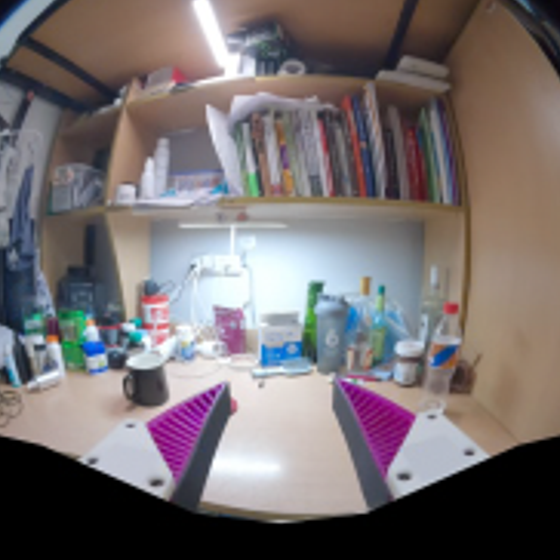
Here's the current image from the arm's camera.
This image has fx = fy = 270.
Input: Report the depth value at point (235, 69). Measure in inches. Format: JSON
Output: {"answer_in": 23.3}
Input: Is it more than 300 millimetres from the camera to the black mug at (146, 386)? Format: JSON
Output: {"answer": true}
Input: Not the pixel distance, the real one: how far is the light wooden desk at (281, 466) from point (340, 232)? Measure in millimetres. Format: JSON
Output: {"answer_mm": 832}
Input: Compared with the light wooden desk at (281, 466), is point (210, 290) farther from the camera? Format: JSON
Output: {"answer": true}
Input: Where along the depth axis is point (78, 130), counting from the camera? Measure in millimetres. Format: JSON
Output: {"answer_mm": 658}
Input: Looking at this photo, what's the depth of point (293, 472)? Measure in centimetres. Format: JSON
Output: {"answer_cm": 34.5}
